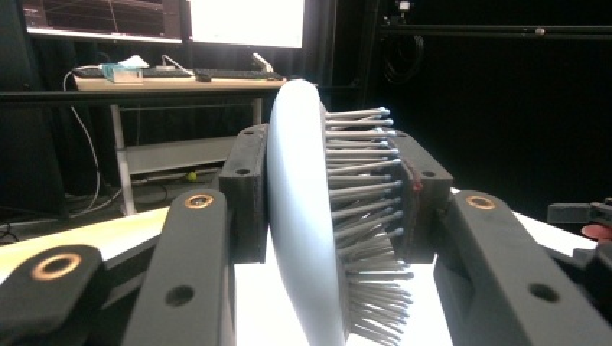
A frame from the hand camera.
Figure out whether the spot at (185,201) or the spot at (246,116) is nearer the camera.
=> The spot at (185,201).
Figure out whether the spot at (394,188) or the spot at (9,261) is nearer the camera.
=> The spot at (394,188).
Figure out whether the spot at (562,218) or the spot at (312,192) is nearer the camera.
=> The spot at (312,192).
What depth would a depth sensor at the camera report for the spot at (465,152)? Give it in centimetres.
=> 132 cm.
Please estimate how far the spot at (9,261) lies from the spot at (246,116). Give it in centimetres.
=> 164 cm.
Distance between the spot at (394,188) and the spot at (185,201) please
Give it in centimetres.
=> 6 cm.
